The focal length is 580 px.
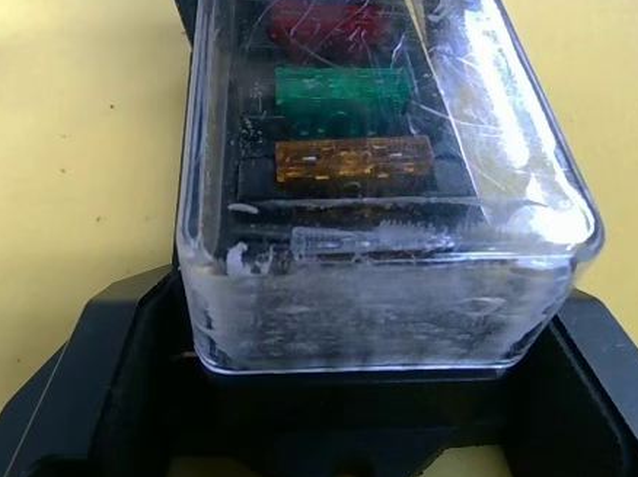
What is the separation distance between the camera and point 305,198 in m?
0.06

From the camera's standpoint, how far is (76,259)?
0.10m

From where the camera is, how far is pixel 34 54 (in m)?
0.15

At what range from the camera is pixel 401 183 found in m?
0.06

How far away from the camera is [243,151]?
0.07m

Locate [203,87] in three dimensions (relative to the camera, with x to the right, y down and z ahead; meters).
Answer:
(-0.015, -0.019, 0.072)

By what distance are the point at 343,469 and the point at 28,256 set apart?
70mm

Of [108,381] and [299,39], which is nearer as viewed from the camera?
[108,381]

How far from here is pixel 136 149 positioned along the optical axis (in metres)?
0.12

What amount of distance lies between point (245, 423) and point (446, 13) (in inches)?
2.50

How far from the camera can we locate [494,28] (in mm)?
81

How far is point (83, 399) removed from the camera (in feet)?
0.19

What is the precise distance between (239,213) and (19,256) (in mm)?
66

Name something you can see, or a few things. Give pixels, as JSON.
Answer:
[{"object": "clear cover", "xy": [391, 226]}]

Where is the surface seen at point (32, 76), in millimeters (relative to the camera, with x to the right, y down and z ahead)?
(-74, -42, 141)

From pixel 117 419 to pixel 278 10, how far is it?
6.0cm
